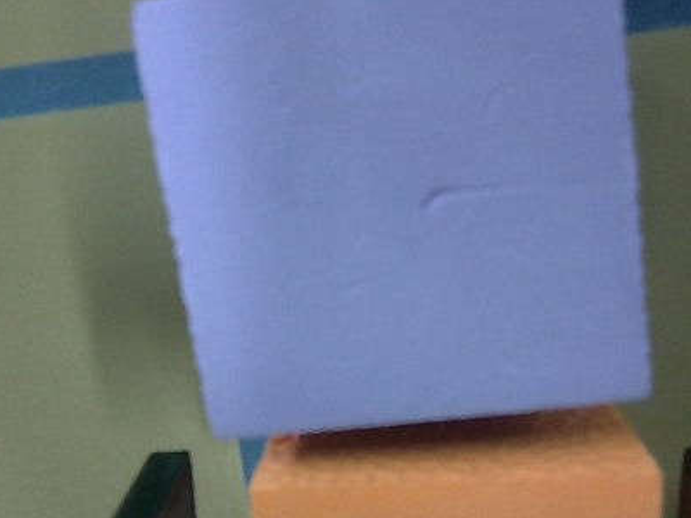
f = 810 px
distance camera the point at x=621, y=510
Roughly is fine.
4 in
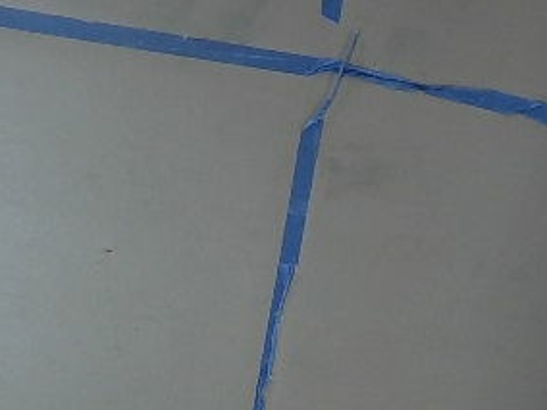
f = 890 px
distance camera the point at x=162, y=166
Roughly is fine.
18 in
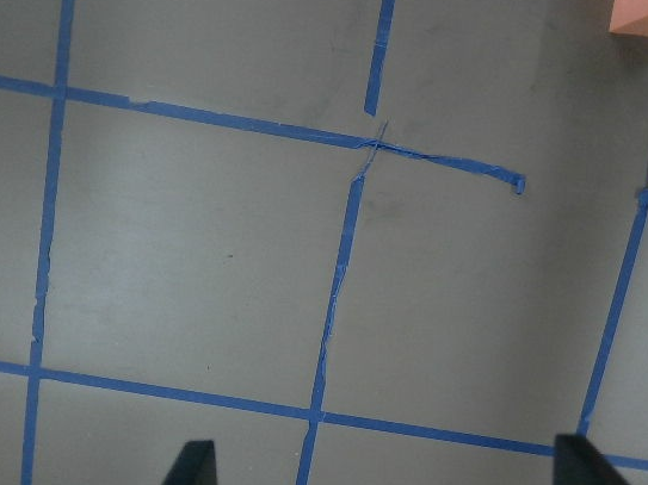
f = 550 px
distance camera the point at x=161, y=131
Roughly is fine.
18 in
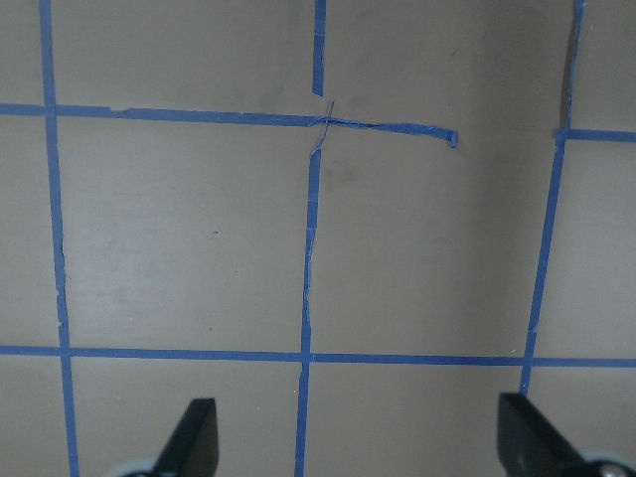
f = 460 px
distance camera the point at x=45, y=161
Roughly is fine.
17 in
